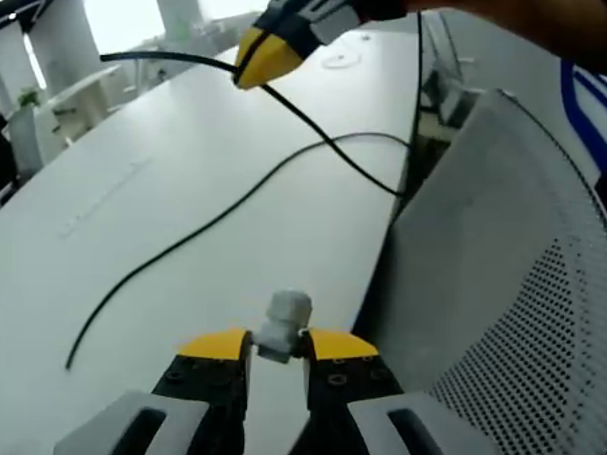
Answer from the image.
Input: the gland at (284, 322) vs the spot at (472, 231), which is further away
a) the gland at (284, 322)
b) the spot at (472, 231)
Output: b) the spot at (472, 231)
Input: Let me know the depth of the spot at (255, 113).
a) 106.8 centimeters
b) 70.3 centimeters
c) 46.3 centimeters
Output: b) 70.3 centimeters
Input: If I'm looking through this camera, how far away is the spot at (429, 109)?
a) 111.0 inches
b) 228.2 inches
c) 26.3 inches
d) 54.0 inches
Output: d) 54.0 inches
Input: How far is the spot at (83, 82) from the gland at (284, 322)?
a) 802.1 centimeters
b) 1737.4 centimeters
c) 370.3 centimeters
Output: c) 370.3 centimeters
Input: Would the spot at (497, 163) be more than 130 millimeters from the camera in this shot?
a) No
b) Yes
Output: b) Yes
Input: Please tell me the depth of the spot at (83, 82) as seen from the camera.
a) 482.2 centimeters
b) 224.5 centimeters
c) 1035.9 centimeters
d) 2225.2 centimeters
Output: b) 224.5 centimeters
